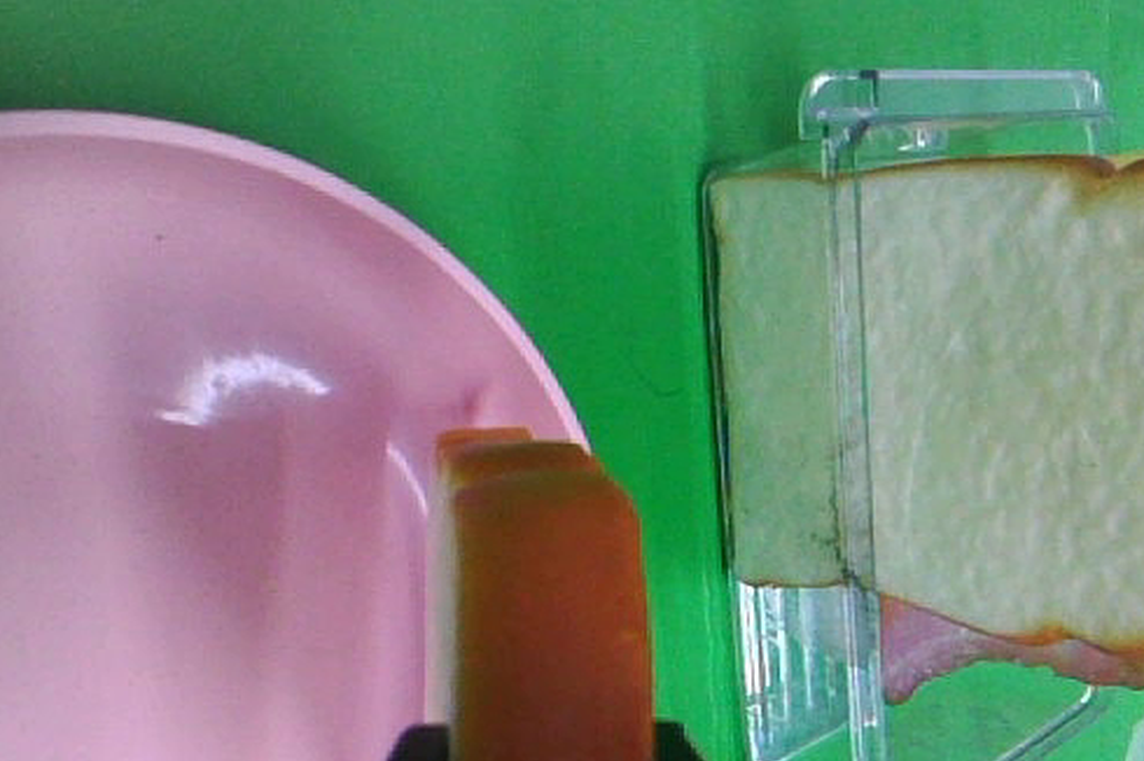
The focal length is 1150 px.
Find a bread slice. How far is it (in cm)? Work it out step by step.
Pixel: (1077, 316)
Edges: (998, 159), (998, 633)
Size in the image = 633 − 159 = 474 px
True size ≈ 10.0 cm
Depth = focal length × true size ÷ size in the image = 1150 × 10.0 ÷ 474 = 24.3 cm
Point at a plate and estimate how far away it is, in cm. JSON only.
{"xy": [131, 374], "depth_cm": 20.3}
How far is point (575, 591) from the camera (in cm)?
9.7
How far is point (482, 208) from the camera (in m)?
0.254
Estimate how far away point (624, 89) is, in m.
0.278
